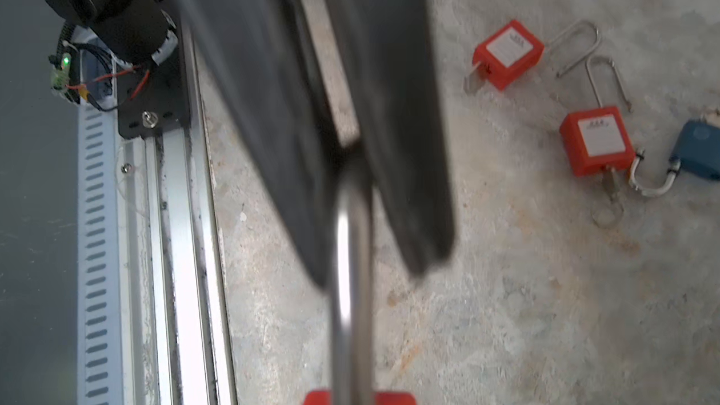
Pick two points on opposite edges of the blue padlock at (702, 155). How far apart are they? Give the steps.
Actual span ≈ 3.8 cm
Edge pixels: (695, 174), (715, 126)
Span in the image = √((715 − 695)² + (174 − 126)²) = 52 px
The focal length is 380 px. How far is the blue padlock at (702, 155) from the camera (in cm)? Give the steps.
Distance = focal length × actual span / span in the image = 380 × 3.8 / 52 = 27.8 cm
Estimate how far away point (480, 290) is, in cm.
29.9
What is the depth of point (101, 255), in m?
0.350
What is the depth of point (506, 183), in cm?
32.0
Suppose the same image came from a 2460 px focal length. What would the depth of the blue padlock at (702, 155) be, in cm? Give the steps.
Distance = focal length × actual span / span in the image = 2460 × 3.8 / 52 = 179.8 cm
